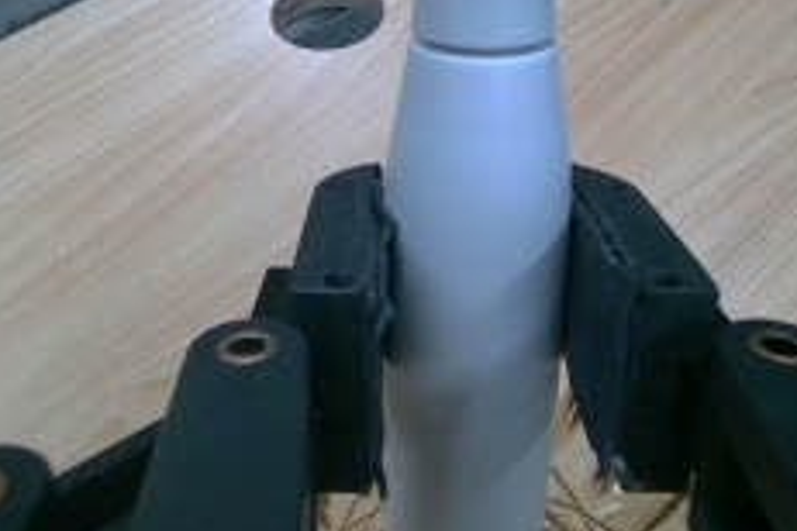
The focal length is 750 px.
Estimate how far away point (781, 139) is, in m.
0.277
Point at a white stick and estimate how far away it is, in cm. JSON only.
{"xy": [477, 156], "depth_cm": 8.7}
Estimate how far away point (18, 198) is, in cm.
27.0
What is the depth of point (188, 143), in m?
0.284
